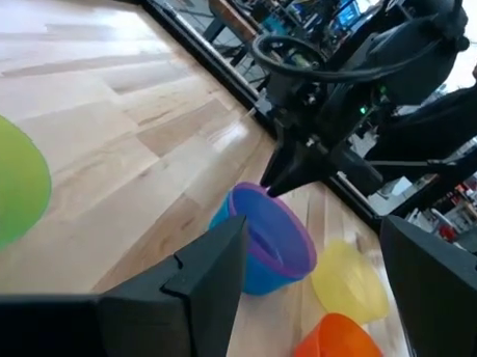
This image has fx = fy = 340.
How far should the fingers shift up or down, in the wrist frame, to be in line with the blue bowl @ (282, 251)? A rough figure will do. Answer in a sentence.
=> In the gripper's own frame, the blue bowl @ (282, 251)'s up/down displacement from the approach line is 7 inches down.
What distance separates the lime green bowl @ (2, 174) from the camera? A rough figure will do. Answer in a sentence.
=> From the lens, the lime green bowl @ (2, 174) is about 8 inches away.
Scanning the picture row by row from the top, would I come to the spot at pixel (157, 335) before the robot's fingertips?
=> No.
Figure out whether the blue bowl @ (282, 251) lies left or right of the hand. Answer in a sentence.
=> To bring the tool in line with the blue bowl @ (282, 251), nudge it left.
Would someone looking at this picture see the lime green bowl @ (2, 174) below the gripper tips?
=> No.
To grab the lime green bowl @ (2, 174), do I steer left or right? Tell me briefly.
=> The lime green bowl @ (2, 174) lies to the gripper's left.
